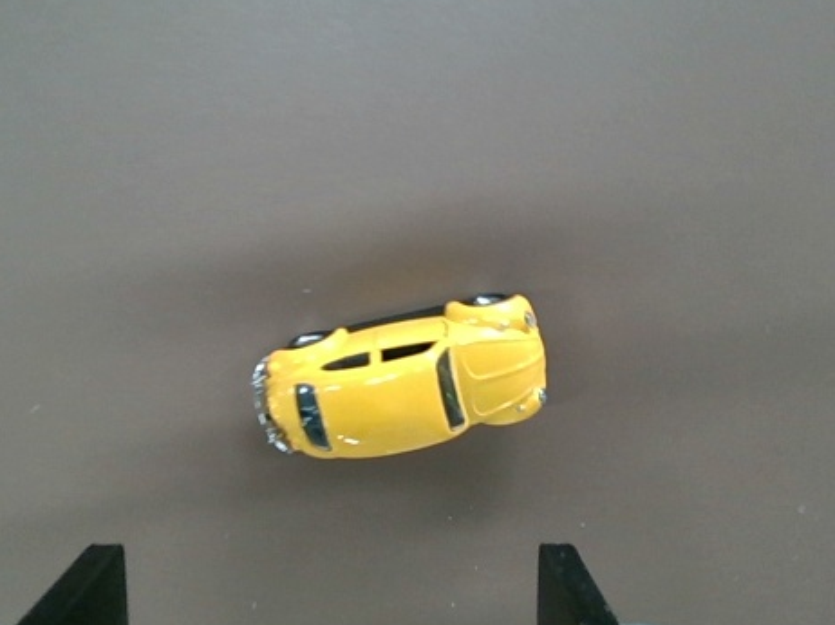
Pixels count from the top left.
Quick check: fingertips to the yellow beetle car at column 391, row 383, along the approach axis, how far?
It's 7.6 centimeters.

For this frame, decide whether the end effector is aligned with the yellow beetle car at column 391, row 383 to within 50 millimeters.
Yes.

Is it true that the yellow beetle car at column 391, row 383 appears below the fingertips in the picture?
No.

